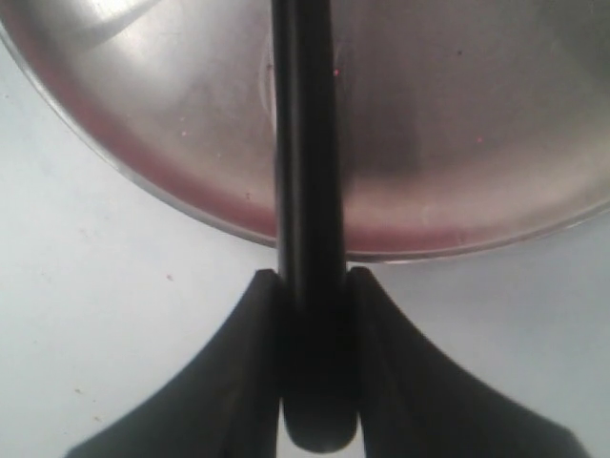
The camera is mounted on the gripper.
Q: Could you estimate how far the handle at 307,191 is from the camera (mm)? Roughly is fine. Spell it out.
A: one hundred twenty millimetres
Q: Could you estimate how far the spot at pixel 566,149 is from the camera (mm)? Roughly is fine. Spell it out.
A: one hundred thirty-nine millimetres
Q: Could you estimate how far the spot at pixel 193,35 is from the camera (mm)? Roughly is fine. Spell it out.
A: one hundred fifty-two millimetres
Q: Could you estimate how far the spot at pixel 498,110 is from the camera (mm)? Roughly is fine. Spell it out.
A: one hundred forty-one millimetres
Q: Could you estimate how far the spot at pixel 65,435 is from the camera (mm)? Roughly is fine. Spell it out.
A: one hundred ninety millimetres
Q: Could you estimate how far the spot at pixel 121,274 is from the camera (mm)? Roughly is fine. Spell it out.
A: one hundred eighty millimetres
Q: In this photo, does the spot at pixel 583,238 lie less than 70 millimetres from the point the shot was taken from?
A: no
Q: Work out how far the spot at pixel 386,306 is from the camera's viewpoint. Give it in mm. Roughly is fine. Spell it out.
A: one hundred four millimetres
